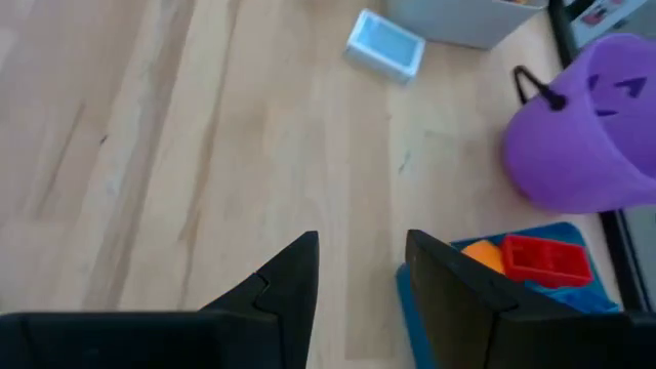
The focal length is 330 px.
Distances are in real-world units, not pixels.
[request] How far do you reckon the point at (317, 354) is from the point at (44, 177)? A rough figure will do.
[reply] 0.27 metres
[request] I want to know how far the point at (317, 354) is from the camera. A rough figure will do.
[reply] 0.28 metres
[request] Which one's further back, the point at (44, 177) or the point at (554, 34)?
[reply] the point at (554, 34)
